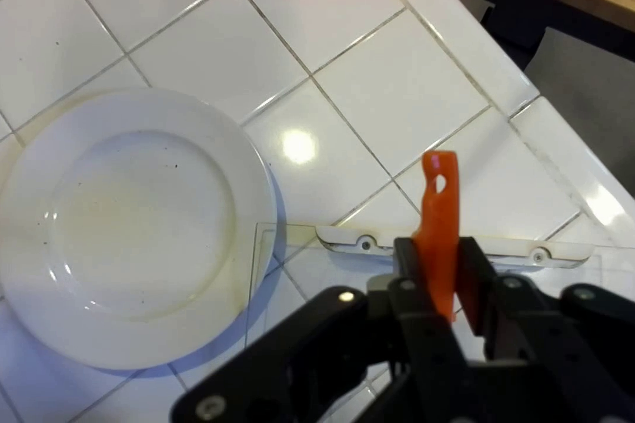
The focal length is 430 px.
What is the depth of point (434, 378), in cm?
8.2
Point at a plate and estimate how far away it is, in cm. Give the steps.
Position in the image: (137, 195)
Opposite edges: (84, 363), (178, 93)
Apparent size = √((178 − 84)² + (363 − 93)²) = 286 px
Real size ≈ 21.1 cm
Depth = focal length × real size / apparent size = 430 × 21.1 / 286 = 31.7 cm
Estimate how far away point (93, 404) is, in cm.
32.6
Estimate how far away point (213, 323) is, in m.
0.314
